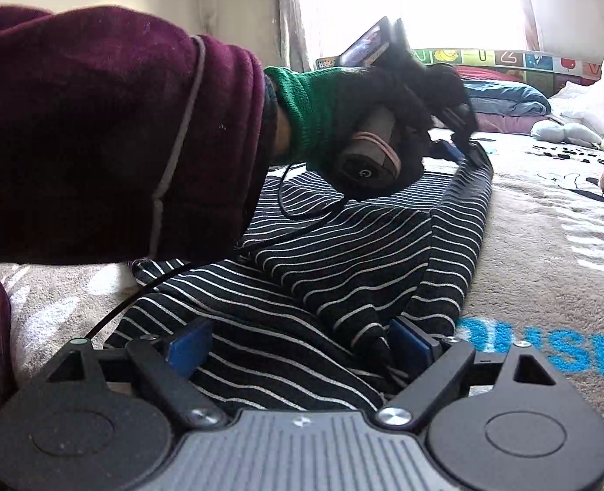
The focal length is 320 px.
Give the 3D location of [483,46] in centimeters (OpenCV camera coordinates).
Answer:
(98.5, -107.7, 130.9)

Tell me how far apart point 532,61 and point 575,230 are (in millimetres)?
1590

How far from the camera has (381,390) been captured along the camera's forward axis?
0.116m

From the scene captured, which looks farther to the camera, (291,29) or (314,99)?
(291,29)

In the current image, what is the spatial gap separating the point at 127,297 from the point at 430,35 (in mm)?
1941

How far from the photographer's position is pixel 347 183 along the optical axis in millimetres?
220

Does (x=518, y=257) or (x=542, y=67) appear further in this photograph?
(x=542, y=67)

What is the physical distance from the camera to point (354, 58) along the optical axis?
0.263 meters

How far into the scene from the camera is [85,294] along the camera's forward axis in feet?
0.732

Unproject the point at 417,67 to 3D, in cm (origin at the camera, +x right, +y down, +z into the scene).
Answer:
(10.0, -15.5, 23.8)

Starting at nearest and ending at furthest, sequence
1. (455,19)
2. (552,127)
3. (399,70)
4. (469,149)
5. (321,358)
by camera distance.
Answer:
(321,358)
(399,70)
(469,149)
(552,127)
(455,19)

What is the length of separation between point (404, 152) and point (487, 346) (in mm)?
152

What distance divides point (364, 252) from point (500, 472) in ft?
0.567

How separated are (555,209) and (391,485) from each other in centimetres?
35.1

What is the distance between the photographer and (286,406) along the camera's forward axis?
116 millimetres

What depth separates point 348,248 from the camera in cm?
21.4

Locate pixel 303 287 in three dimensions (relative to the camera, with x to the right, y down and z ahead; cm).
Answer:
(0.1, 2.3, 17.6)

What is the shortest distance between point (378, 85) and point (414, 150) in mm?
57

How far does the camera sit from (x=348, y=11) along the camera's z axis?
1.608 metres

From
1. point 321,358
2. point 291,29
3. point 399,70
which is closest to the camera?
point 321,358

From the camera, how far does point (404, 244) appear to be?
205 millimetres

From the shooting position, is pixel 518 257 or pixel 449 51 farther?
pixel 449 51

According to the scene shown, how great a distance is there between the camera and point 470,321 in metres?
0.148
